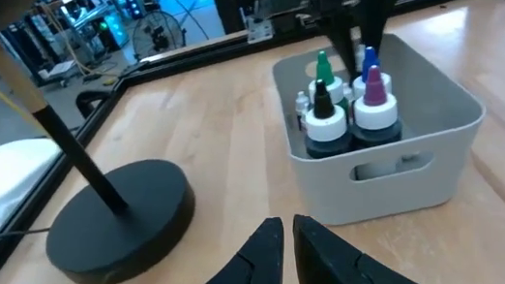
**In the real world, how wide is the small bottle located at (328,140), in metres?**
Best guess: 0.026 m.

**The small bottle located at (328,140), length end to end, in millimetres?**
close to 45 mm

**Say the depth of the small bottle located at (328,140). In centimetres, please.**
Roughly 21.8 cm.

